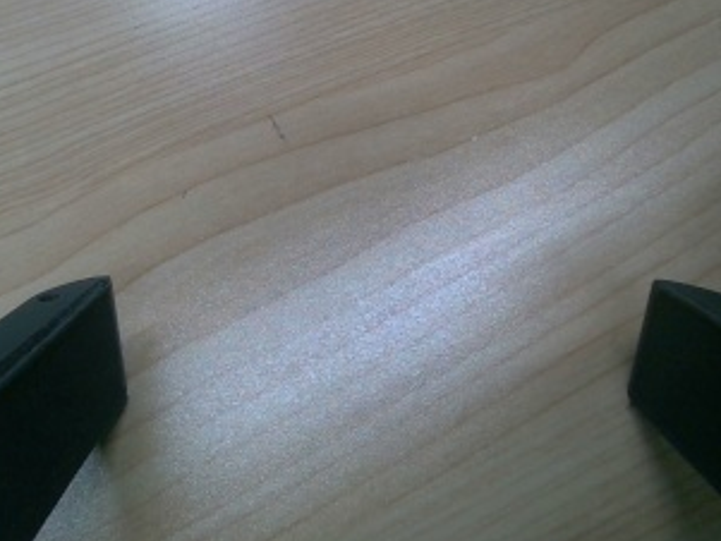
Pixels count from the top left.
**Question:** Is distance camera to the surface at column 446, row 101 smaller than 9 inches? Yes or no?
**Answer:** yes

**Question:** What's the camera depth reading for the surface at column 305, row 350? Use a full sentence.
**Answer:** From where the picture was taken, the surface at column 305, row 350 is about 4.1 inches away.

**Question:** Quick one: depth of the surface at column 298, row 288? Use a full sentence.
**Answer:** Seen from the camera, the surface at column 298, row 288 lies at a depth of 4.4 inches.

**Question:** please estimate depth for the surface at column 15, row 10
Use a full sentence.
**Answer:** The surface at column 15, row 10 sits 5.5 inches from the camera.

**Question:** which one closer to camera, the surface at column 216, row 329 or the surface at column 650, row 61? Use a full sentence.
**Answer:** Of the surface at column 216, row 329 and the surface at column 650, row 61, the camera is closer to the surface at column 216, row 329.

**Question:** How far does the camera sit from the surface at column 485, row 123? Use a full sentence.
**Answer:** Relative to the camera, the surface at column 485, row 123 sits at a depth of 5.1 inches.

